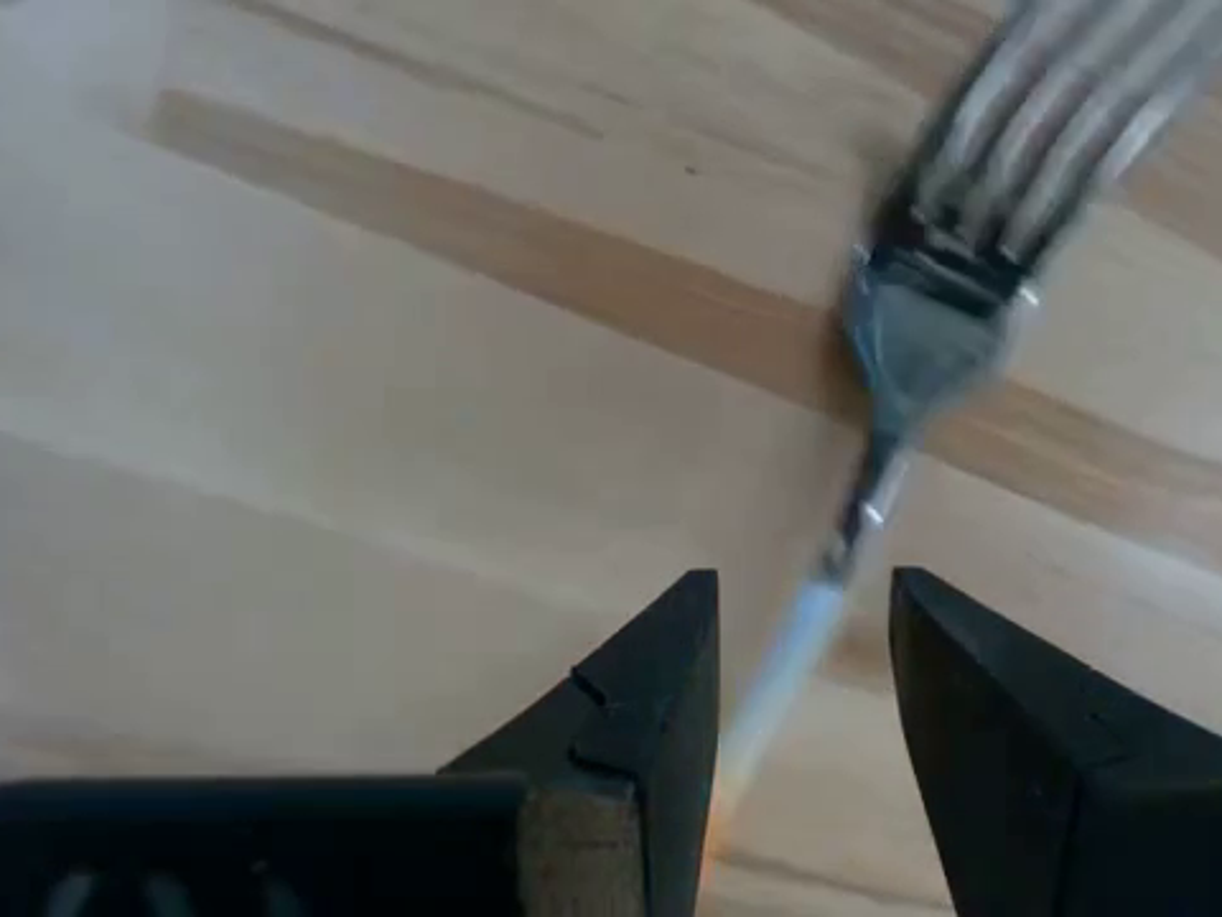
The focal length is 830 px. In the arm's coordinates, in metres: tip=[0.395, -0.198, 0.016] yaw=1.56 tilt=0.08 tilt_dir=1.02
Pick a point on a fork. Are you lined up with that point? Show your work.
Fork: at (1085, 75)
Spot straight below the gripper: (789, 524)
Offset right in the image ≈ 0.037 m
Offset up in the image ≈ 0.064 m
Image right, in the arm's axes = (cos(yaw), sin(yaw)) = (cos(1.56), sin(1.56)) = (0.011, 1.000)
Image up, in the arm's axes = (-sin(yaw), cos(yaw)) = (-1.000, 0.011)
Move = offset right * image right + offset up * image up = 0.037 * (0.011, 1.000) + 0.064 * (-1.000, 0.011) = (-0.064, 0.038) m
Goal = tip + move = (0.395, -0.198) + (-0.064, 0.038) = (0.331, -0.160) m
Length of the move = sqrt((-0.064)^2 + 0.038^2) = 0.074 m
Lined up (within 0.02 m)? 0.074 >= 0.02, so no
